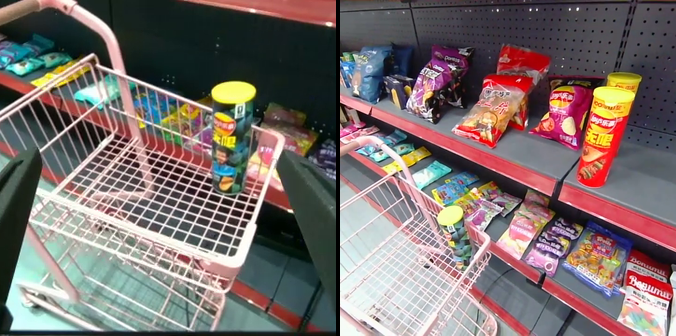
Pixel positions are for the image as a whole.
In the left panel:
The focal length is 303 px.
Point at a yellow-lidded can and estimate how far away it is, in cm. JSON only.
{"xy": [232, 138], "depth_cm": 52.2}
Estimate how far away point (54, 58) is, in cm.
125.4
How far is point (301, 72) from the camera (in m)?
0.82
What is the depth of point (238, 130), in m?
0.51
